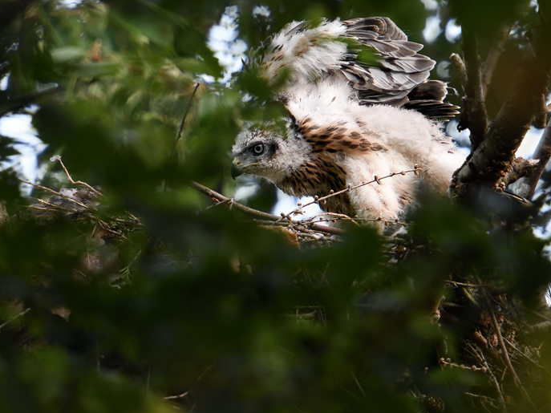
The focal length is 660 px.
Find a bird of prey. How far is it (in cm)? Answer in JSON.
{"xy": [351, 119], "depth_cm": 77.2}
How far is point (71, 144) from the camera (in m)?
0.26
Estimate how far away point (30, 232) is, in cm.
28.7
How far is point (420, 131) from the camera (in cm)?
77.9
